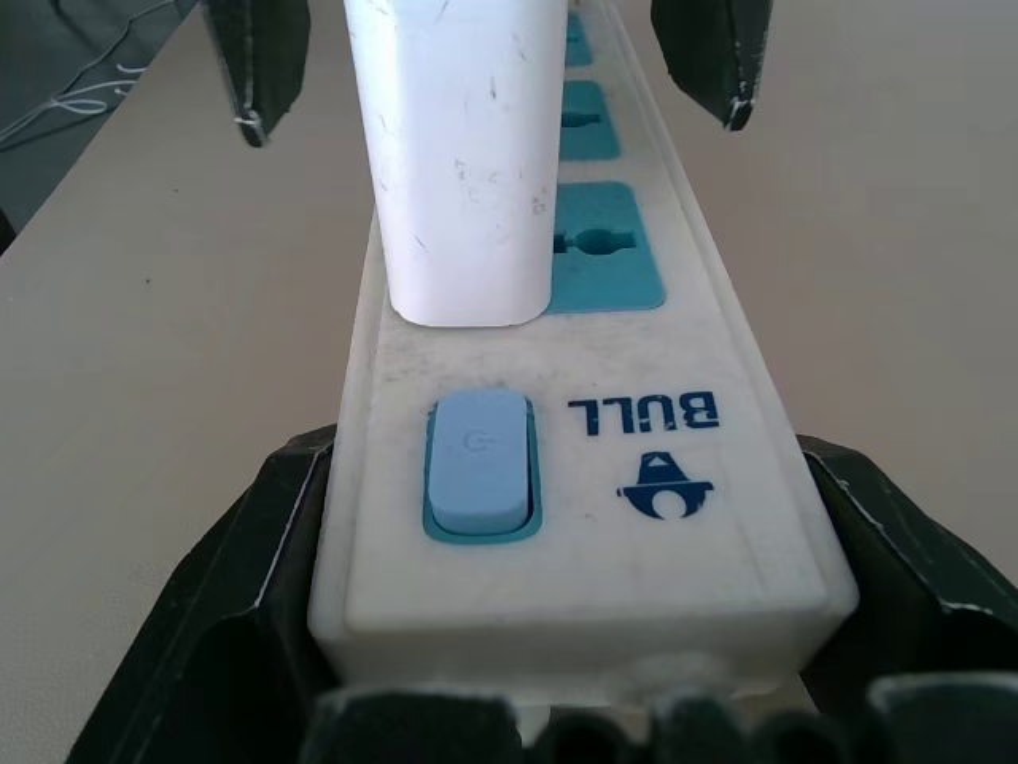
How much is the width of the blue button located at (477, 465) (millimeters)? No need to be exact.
12 millimeters
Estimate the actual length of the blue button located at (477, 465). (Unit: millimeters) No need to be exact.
17 millimeters
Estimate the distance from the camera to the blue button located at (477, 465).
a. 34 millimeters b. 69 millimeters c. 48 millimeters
b
